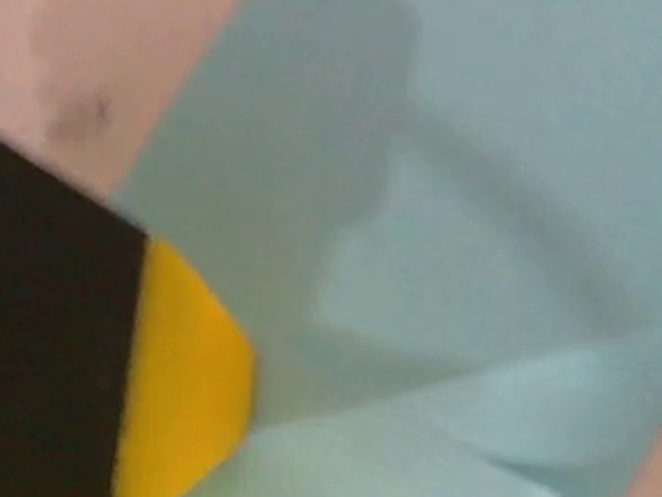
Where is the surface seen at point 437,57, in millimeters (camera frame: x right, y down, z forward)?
(18, -32, 148)

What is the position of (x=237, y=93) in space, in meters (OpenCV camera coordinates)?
(-0.016, -0.028, 0.158)

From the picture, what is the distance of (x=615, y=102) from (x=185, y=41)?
7.8 centimetres

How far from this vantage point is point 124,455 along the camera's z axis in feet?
0.346

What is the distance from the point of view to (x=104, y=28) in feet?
0.559

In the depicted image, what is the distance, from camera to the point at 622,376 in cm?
12.7

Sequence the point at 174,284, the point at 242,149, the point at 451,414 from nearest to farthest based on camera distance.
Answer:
the point at 174,284
the point at 451,414
the point at 242,149

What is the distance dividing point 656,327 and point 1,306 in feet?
0.289

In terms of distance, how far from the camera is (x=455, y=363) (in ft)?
0.441

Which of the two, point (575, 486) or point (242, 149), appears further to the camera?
point (242, 149)

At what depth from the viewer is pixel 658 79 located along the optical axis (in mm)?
136

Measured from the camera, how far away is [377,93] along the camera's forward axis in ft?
0.492

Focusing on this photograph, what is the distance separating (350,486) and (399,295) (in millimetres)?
30

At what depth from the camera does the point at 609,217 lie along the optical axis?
5.23 inches

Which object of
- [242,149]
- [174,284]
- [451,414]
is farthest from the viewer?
[242,149]

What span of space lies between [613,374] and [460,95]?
51 mm

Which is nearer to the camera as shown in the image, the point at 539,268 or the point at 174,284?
the point at 174,284

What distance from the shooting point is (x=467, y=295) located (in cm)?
13.6

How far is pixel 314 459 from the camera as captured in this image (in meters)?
0.137

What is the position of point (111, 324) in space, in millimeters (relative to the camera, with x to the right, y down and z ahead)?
(-25, 9, 105)

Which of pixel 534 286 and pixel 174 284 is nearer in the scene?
pixel 174 284

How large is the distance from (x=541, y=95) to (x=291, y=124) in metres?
0.043

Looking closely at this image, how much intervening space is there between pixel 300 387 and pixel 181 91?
0.059 metres
